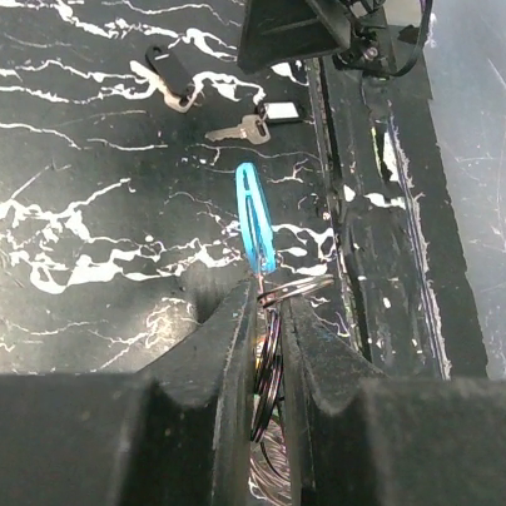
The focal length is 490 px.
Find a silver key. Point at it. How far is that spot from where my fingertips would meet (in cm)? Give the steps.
Where the fingertips would meet: at (265, 294), depth ≈ 14.9 cm
Silver key: at (251, 130), depth ≈ 38.4 cm
Forward = object depth - fingertip depth = 38.4 - 14.9 = 23.5 cm
Right of the fingertips ≈ -1.4 cm
Down from the fingertips ≈ -9.7 cm
Total distance = sqrt(forward^2 + right^2 + down^2) = sqrt(23.5^2 + (-1.4)^2 + (-9.7)^2) = 25.5 cm
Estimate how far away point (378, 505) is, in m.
0.035
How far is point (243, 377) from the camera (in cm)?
10.9
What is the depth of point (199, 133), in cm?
36.5
